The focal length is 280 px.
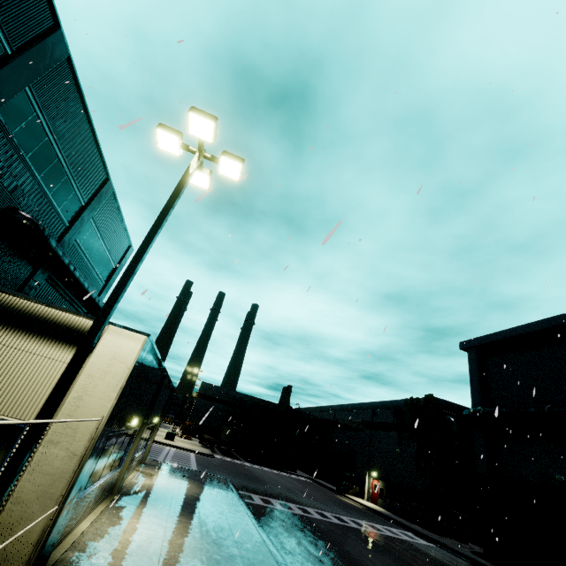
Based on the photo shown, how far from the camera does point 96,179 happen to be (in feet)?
55.5

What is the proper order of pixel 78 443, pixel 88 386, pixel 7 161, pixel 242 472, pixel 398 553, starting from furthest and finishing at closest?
1. pixel 242 472
2. pixel 398 553
3. pixel 7 161
4. pixel 88 386
5. pixel 78 443

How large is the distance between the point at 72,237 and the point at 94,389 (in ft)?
44.1

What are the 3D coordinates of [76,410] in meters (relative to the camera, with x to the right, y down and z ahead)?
(-4.55, 2.82, 6.24)

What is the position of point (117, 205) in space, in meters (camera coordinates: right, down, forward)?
(-11.76, -5.49, 20.08)

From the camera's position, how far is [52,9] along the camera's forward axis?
410 inches

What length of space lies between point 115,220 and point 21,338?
16.5 m

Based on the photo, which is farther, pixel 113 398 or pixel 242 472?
pixel 242 472

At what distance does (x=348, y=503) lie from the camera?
28.9m

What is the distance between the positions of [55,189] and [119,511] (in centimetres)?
1464

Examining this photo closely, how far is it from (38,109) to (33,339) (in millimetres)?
10416

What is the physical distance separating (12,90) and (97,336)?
10.9 meters

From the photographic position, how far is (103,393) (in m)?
6.51

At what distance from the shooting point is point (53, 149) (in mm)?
13078

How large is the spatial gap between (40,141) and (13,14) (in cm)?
433

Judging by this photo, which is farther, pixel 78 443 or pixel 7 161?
pixel 7 161

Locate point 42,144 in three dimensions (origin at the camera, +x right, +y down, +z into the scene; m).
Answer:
(-10.56, -6.07, 12.41)

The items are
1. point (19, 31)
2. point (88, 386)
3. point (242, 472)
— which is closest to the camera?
point (88, 386)

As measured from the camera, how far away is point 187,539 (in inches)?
364

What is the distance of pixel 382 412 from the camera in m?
35.5

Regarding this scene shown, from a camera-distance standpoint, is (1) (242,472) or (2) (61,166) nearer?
(2) (61,166)

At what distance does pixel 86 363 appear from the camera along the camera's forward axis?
270 inches

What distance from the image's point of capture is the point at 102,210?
61.2ft
